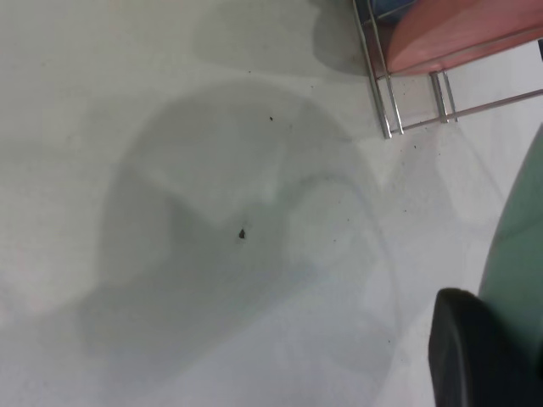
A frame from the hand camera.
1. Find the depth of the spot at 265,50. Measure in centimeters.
26.7
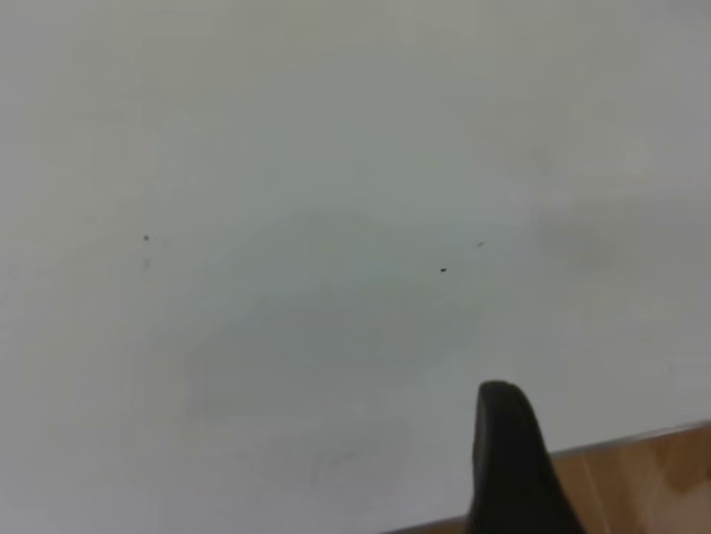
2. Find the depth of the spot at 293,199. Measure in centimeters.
50.0
